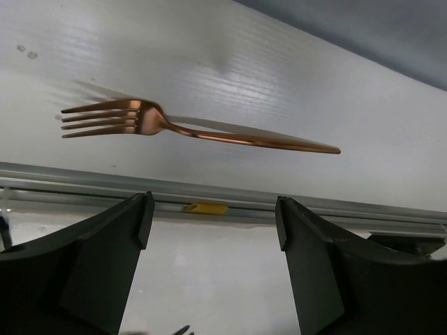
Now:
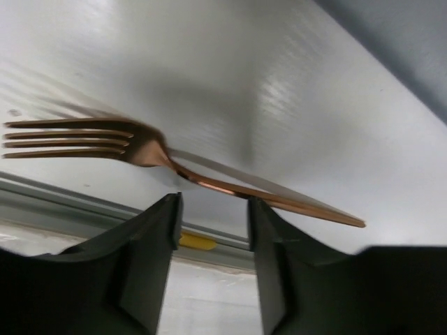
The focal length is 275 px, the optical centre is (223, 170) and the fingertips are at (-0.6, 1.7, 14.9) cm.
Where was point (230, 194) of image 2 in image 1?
[227, 141]
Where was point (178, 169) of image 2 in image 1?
[178, 130]
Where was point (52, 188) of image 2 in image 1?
[90, 175]
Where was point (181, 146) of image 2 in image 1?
[176, 113]
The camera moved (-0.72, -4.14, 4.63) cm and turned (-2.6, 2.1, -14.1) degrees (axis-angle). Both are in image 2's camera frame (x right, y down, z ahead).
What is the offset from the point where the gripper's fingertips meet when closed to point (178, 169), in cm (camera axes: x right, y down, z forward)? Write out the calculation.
Match in image 1: (178, 130)
Lens distortion: small
Without the rotation = (178, 130) rotated by (2.6, -2.1, 14.1) degrees = (180, 106)
Parallax in y = 106 − 169 = -63 px
Pixels from centre = 106 − 170 = -64 px
Depth = (focal length × move down − pixels from centre × move ahead) ÷ parallax = (275 × (-4.14) − (-64) × 4.63) ÷ (-63) = (-1138.5 − (-296.32)) ÷ (-63) = -842.18 ÷ (-63) = 13.4 cm
Right of the camera = (x − centre x) × depth ÷ focal length = (178 − 223) × 13.4 ÷ 275 = -2.2 cm
Down from the camera = (y − centre y) × depth ÷ focal length = (169 − 170) × 13.4 ÷ 275 = 0.0 cm
Offset = (right, down, depth) − fingertips = (-2.2, 0.0, 13.4) − (-0.6, 1.7, 14.9) = (-1.6, -1.7, -1.5) cm
Between the fingers? no
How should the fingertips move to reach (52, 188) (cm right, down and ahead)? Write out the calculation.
Match in image 1: (90, 175)
Lens distortion: small
Without the rotation = (90, 175) rotated by (2.6, -2.1, 14.1) degrees = (81, 128)
Parallax in y = 128 − 188 = -60 px
Pixels from centre = 128 − 170 = -42 px
Depth = (focal length × move down − pixels from centre × move ahead) ÷ parallax = (275 × (-4.14) − (-42) × 4.63) ÷ (-60) = (-1138.5 − (-194.46)) ÷ (-60) = -944.04 ÷ (-60) = 15.7 cm
Right of the camera ≈ -9.9 cm
Down from the camera ≈ 1.1 cm
Offset = (right, down, depth) − fingertips = (-9.9, 1.1, 15.7) − (-0.6, 1.7, 14.9) = (-9.3, -0.6, 0.8) cm
Between the fingers? no
